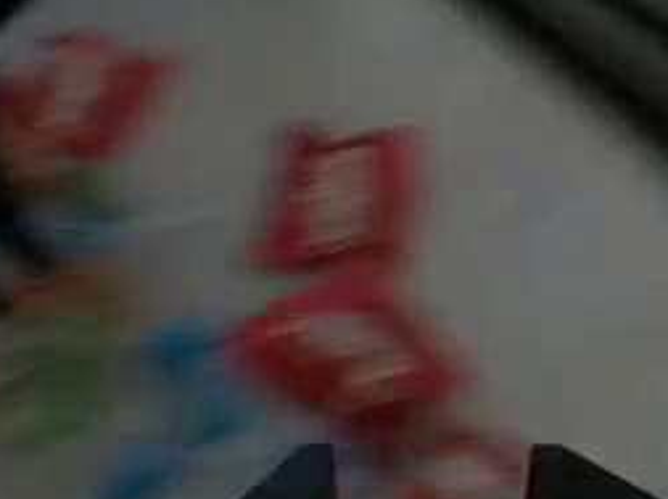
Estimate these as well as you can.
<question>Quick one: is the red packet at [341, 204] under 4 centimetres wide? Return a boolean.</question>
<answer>false</answer>
